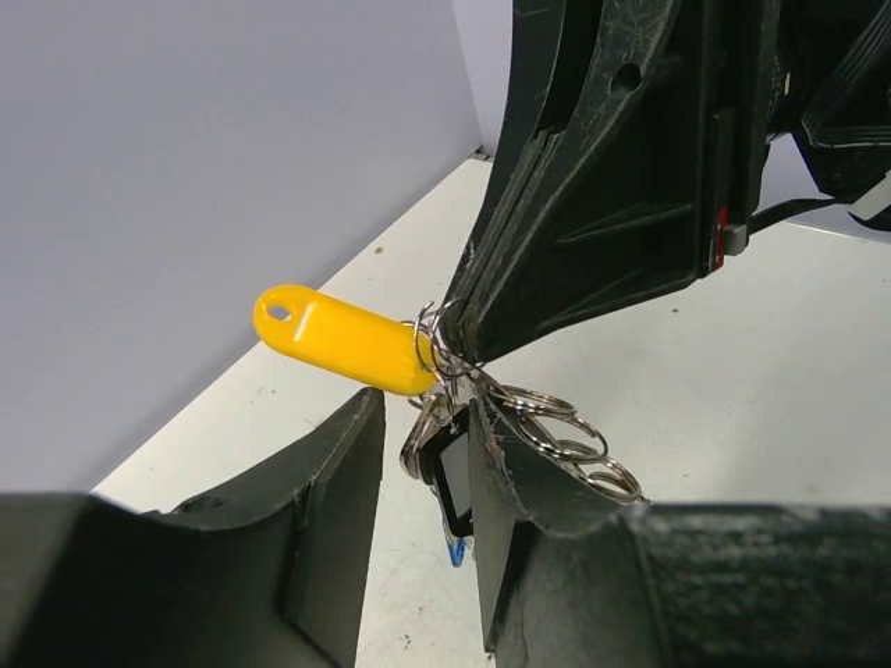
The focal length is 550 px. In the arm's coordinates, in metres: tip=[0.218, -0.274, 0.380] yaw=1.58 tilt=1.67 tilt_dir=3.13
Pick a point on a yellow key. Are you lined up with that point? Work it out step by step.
Yellow key: at (308, 326)
Going straight down, the gripper lands at: (424, 403)
Error right in the image ≈ -0.023 m
Error up in the image ≈ 0.007 m
Image right, in the arm's axes = (cos(yaw), sin(yaw)) = (cos(1.58), sin(1.58)) = (-0.009, 1.000)
Image up, in the arm's axes = (-sin(yaw), cos(yaw)) = (-1.000, -0.009)
Move = error right × image right + error up × image up = -0.023 × (-0.009, 1.000) + 0.007 × (-1.000, -0.009) = (-0.007, -0.023) m
Goal = tip + move = (0.218, -0.274) + (-0.007, -0.023) = (0.211, -0.297) m
Length of the move = √((-0.007)² + (-0.023)²) = 0.024 m
Lined up (within 0.02 m)? 0.024 ≥ 0.02, so no
